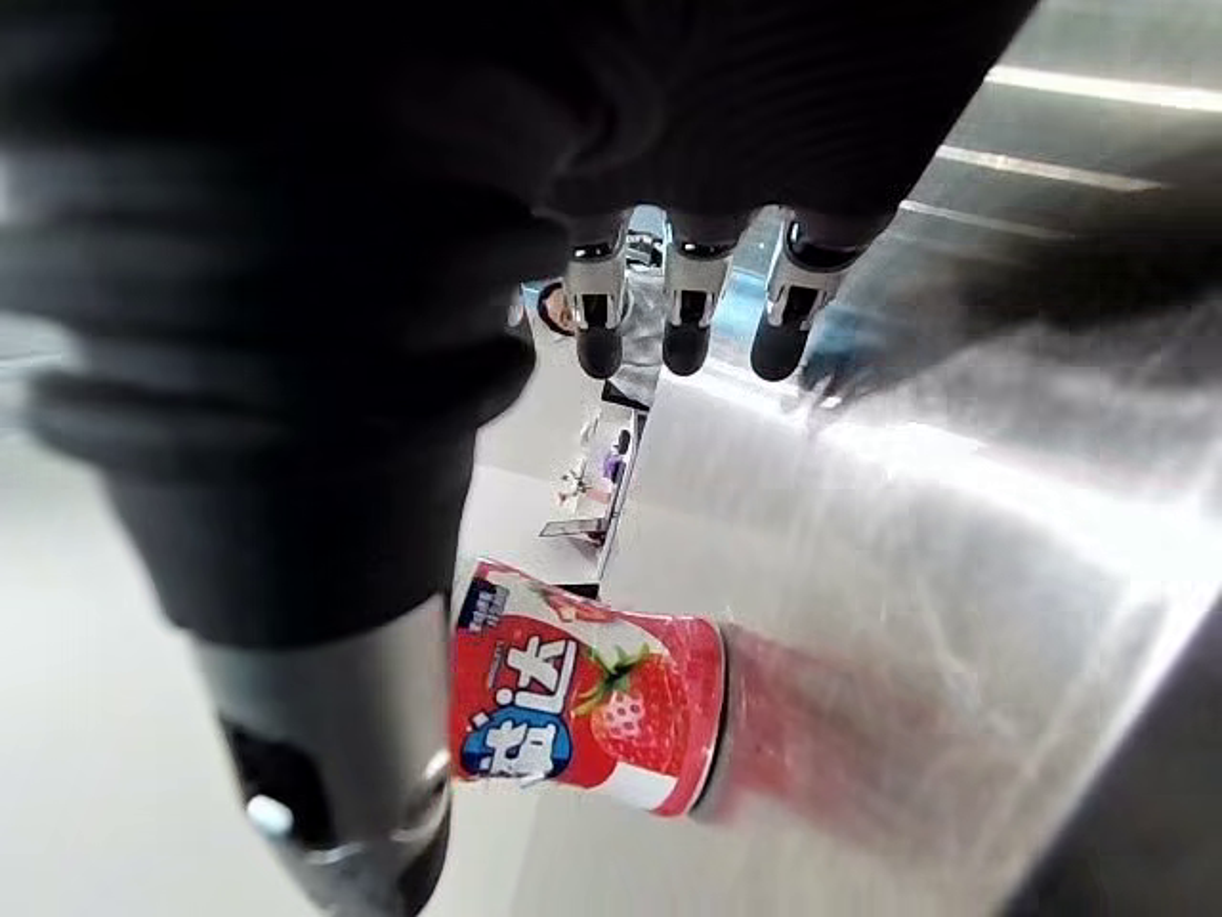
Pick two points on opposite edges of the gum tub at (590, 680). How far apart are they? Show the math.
Real span ≈ 5.6 cm
Endpoints: (572, 786), (603, 606)
Span in pixels = sqrt((603 - 572)^2 + (786 - 606)^2) = 183 px
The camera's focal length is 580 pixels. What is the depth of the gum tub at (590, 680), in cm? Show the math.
Depth = focal length * real span / span in pixels = 580 * 5.6 / 183 = 17.7 cm
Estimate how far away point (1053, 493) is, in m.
0.089
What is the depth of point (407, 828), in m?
0.079
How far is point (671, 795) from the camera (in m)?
0.182
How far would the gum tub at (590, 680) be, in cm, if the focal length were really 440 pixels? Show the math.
Depth = focal length * real span / span in pixels = 440 * 5.6 / 183 = 13.5 cm
